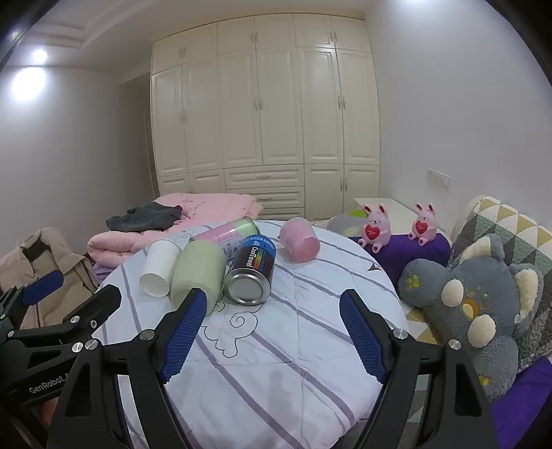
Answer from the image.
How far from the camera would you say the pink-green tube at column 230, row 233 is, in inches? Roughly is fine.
15 in

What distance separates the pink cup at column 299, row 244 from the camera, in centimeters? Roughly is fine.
37 cm

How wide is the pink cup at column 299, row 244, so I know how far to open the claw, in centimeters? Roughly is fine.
6 cm

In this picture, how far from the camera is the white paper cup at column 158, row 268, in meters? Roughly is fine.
0.30 m

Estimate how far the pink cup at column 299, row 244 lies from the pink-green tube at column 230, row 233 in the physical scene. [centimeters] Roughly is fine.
13 cm

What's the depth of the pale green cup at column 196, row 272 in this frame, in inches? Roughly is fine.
10 in

